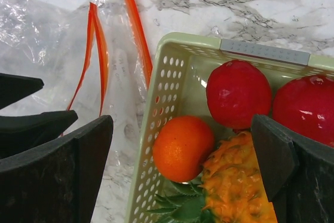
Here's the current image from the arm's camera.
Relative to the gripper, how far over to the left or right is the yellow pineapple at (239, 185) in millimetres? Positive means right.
+49
